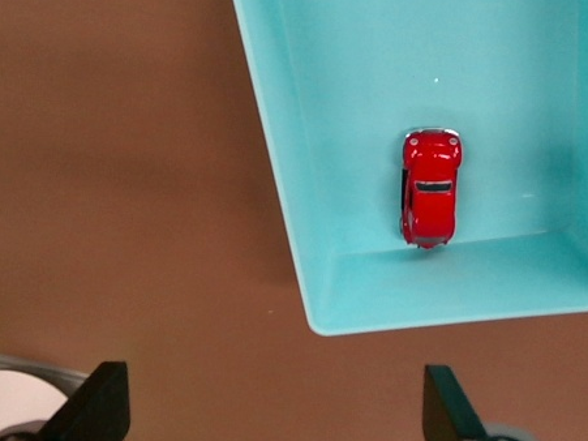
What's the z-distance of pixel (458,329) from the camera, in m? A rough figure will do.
In camera coordinates, pixel (458,329) has a depth of 0.50 meters.
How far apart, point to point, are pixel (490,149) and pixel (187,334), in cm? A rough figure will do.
Pixel (490,149) and pixel (187,334) are 36 centimeters apart.
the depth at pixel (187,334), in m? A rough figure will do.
In this image, the depth of pixel (187,334) is roughly 0.55 meters.
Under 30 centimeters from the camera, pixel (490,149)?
nope
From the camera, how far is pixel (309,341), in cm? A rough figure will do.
Pixel (309,341) is at a depth of 53 centimeters.
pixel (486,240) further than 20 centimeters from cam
yep
